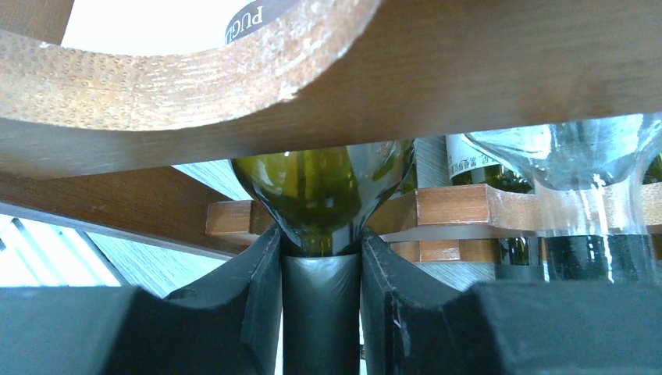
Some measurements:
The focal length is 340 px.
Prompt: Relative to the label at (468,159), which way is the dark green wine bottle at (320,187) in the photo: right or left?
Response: left

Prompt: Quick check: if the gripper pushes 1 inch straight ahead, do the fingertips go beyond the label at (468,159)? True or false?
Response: false

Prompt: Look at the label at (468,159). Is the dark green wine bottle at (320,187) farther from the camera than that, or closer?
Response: closer

